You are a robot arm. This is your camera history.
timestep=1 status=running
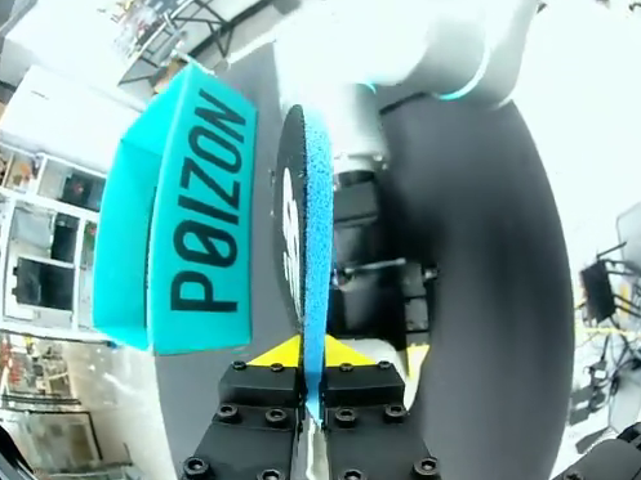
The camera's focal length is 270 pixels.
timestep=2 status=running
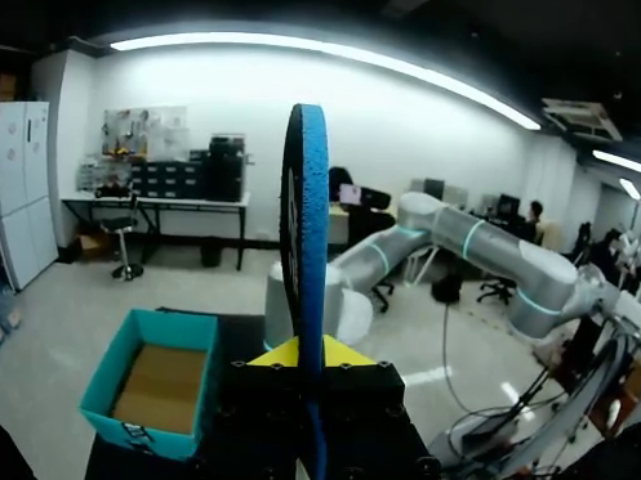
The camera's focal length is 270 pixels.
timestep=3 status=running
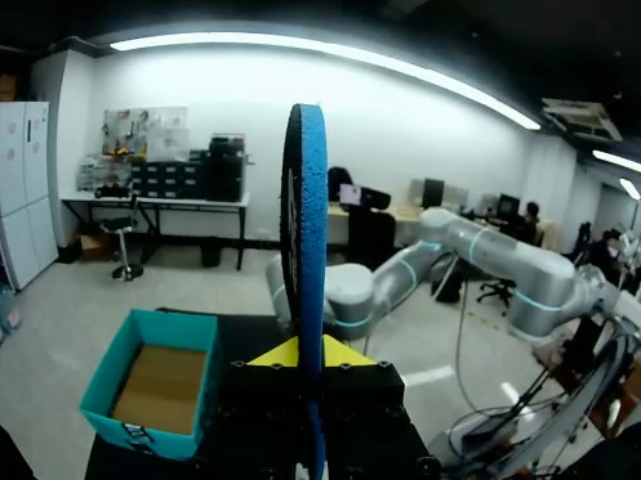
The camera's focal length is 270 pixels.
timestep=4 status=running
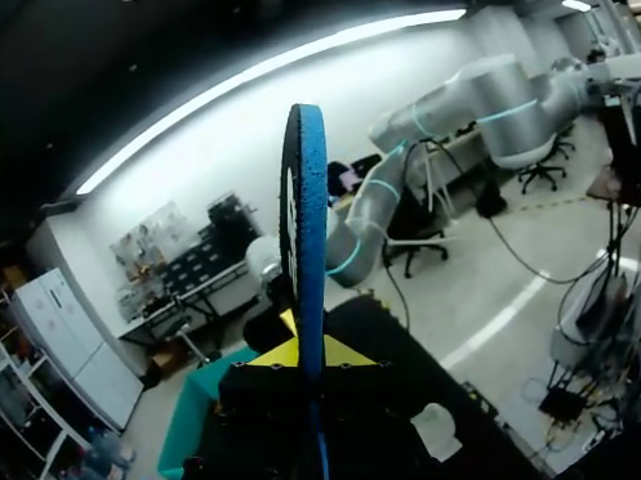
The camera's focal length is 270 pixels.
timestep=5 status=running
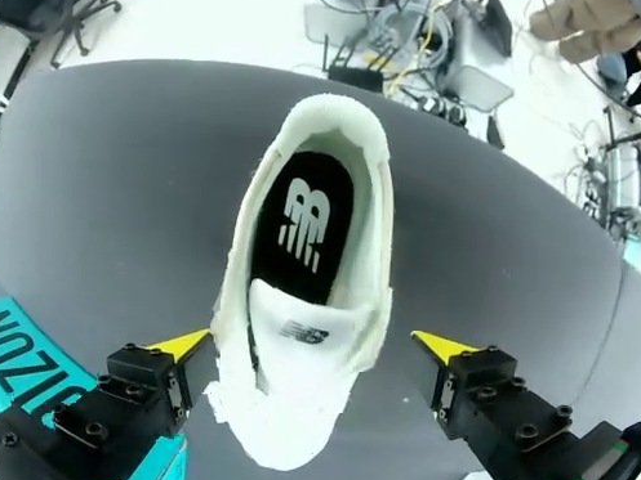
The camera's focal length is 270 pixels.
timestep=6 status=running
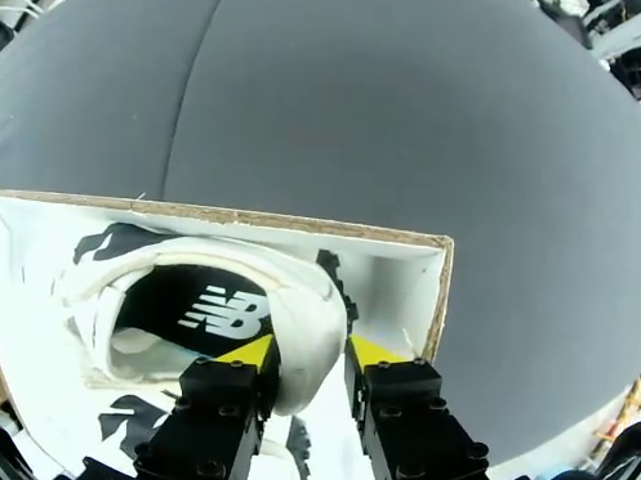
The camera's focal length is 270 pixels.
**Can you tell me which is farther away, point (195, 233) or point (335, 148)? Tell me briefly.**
The farther one is point (335, 148).

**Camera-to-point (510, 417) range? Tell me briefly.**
Looks like 21.9 centimeters.

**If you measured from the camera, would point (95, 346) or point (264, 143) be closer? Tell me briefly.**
The nearer one is point (95, 346).

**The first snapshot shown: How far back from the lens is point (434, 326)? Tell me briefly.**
Close to 25.2 centimeters.

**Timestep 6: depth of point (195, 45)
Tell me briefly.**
About 18.6 centimeters from the camera.

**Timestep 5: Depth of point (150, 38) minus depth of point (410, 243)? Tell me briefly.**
Point (150, 38) sits 71.2 centimeters further back.

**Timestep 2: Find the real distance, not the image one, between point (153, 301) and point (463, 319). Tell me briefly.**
That's roughly 299.0 centimeters.

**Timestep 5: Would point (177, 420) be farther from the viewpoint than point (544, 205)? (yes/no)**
No

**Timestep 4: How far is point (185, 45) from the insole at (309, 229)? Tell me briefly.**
~340.3 centimeters

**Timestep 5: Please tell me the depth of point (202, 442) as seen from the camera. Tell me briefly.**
Roughly 22.7 centimeters.

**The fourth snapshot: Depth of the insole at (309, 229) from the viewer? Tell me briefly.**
The insole at (309, 229) sits about 6.9 centimeters away.

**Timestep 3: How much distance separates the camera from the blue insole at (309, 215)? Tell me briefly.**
Roughly 7.5 centimeters.

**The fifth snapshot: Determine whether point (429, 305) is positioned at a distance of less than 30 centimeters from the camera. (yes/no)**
Yes

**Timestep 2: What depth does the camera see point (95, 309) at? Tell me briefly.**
169.4 centimeters from the camera.

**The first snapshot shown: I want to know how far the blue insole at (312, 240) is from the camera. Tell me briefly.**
Somewhere near 7.4 centimeters.

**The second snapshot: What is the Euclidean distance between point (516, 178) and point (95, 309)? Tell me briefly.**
Looks like 600.9 centimeters.

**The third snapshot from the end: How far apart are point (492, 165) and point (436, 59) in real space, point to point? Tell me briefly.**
~180.2 centimeters

